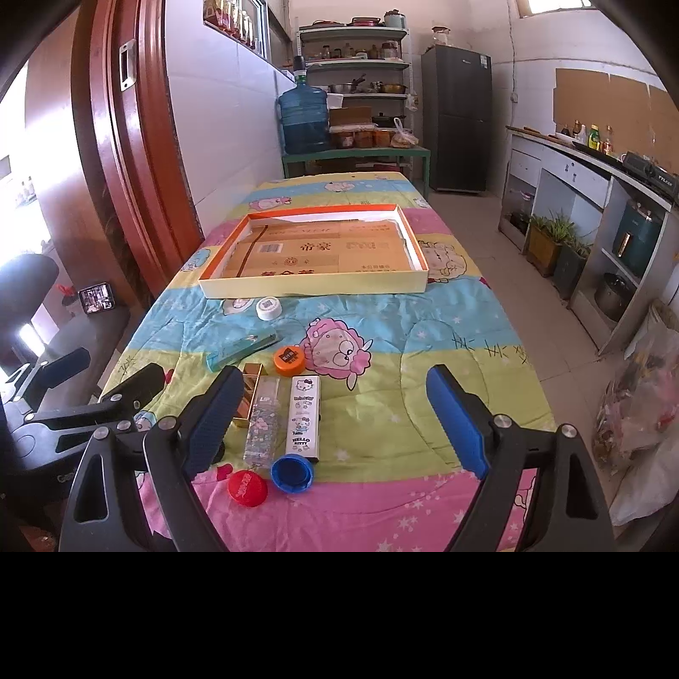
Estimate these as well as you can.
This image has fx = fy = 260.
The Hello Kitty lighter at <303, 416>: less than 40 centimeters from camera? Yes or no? Yes
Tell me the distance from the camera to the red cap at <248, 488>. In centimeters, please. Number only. 14.4
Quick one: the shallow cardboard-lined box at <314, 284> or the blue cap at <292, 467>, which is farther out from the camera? shallow cardboard-lined box
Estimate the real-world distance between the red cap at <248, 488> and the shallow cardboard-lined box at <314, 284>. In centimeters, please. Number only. 23.3
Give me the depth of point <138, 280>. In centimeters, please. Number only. 49.5
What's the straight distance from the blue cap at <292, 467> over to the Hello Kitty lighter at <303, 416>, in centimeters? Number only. 4.5
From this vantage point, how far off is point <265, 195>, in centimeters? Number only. 70.8
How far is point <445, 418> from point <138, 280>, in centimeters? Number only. 66.8
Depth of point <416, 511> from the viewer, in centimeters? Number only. 13.3
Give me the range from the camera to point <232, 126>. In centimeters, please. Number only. 61.2
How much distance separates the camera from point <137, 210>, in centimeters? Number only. 36.3
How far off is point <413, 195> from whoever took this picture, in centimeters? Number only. 61.8
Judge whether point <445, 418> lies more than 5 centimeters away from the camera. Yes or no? Yes
